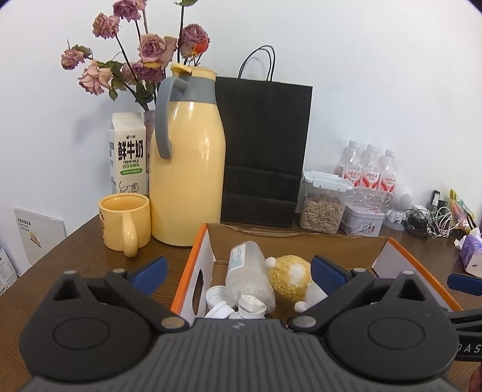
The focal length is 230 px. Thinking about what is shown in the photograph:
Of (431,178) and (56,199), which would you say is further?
(56,199)

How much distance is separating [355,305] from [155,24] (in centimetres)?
74.5

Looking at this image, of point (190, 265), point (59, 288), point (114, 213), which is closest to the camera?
point (59, 288)

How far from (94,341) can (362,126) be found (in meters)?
0.689

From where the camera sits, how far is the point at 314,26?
46.3cm

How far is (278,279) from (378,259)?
0.233 meters

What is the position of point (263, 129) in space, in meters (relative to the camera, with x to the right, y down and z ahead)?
(0.053, -0.154, 0.467)

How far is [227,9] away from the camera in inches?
18.04

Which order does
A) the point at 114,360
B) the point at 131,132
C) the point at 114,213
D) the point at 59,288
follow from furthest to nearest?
1. the point at 131,132
2. the point at 114,213
3. the point at 59,288
4. the point at 114,360

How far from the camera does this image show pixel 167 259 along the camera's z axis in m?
0.350

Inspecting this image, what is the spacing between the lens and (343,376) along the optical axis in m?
0.036

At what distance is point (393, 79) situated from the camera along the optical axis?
492 millimetres

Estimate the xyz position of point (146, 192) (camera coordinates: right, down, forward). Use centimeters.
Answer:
(-21.3, -2.1, 48.5)

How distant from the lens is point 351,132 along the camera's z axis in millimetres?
557

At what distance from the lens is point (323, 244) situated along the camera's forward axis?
33.8cm

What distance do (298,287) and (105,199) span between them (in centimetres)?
34.9

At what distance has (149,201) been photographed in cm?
38.9

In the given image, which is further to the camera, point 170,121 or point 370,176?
point 370,176

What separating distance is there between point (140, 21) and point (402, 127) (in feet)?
2.836

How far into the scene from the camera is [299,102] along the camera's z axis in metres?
0.433

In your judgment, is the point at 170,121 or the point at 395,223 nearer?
the point at 170,121

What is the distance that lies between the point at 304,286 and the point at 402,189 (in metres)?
0.539

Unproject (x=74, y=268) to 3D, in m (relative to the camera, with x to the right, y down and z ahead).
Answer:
(-0.263, 0.106, 0.275)
